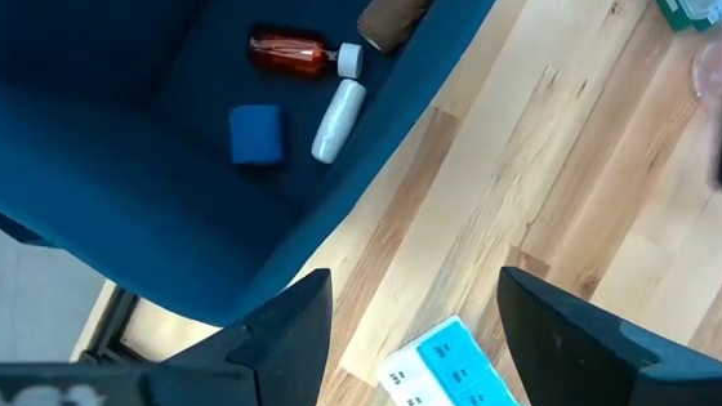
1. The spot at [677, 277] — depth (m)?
Somewhere near 0.351 m.
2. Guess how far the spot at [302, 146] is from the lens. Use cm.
Maybe 41.5 cm.
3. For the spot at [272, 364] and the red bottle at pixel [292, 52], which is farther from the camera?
The red bottle at pixel [292, 52] is the farther one.
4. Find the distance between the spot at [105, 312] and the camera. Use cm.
Looks like 46.1 cm.
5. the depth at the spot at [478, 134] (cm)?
Roughly 39.3 cm.
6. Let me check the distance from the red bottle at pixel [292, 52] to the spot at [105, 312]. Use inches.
It's about 13.5 in.
